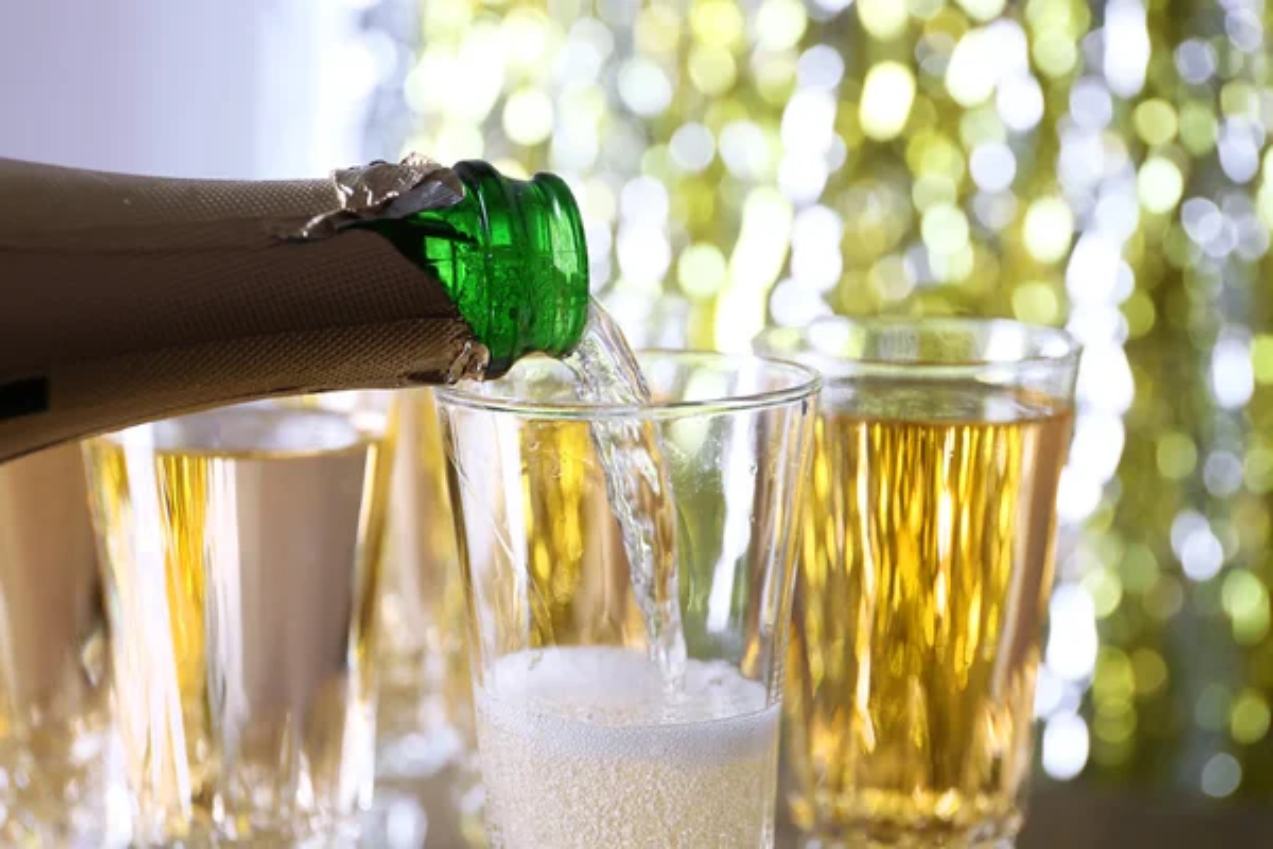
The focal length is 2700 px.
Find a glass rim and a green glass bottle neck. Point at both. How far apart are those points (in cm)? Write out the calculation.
Glass rim: pixel (654, 408), depth: about 43.5 cm
Green glass bottle neck: pixel (506, 262), depth: about 45.8 cm
Offset in the image plane: about 3.5 cm
Depth offset = 45.8 - 43.5 = 2.3 cm
Straight-line distance = sqrt(offset in the image plane^2 + depth offset^2) = sqrt(3.5^2 + 2.3^2) = 4.2 cm
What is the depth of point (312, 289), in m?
0.455
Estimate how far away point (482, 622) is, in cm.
45.7
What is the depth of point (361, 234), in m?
0.455
